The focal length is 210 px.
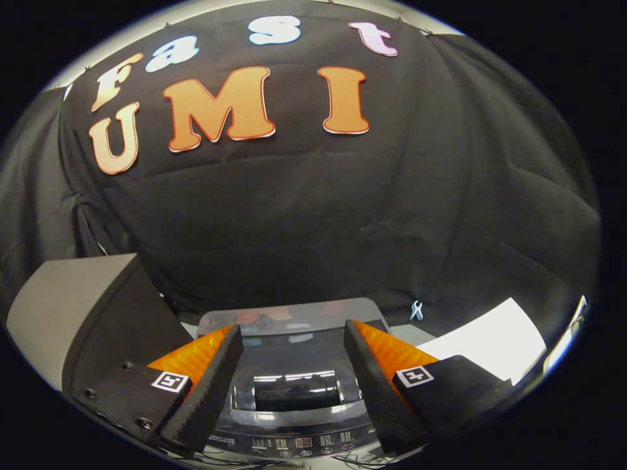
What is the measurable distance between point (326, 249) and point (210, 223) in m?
0.50

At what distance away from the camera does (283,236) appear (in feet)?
2.84

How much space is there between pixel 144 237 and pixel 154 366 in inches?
41.05

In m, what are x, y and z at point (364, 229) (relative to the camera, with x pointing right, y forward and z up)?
(0.219, 0.896, 0.028)

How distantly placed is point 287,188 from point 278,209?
100mm

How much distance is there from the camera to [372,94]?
60.0 cm

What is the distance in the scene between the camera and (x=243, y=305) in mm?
1080

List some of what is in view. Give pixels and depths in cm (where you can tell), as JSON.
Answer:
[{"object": "black cloth wall", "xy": [324, 216], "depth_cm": 83.9}, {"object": "white sheet", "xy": [495, 343]}, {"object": "control panel", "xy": [299, 443]}, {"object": "small pale clip", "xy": [416, 311], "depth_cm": 119.4}, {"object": "washing machine", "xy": [291, 418]}]

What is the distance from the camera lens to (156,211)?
727mm

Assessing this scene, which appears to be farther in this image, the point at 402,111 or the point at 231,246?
the point at 231,246

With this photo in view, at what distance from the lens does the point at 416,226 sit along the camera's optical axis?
91.0 cm

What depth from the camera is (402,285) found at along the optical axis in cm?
110.5

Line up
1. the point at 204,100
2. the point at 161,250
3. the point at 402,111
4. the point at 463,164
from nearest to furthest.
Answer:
the point at 204,100 → the point at 402,111 → the point at 463,164 → the point at 161,250

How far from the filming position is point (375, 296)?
114.5 centimetres

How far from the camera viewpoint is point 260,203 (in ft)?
2.55

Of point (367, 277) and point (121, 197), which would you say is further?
point (367, 277)

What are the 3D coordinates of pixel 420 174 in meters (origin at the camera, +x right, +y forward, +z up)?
(0.450, 0.784, 0.290)

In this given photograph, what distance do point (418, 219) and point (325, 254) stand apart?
0.47 metres
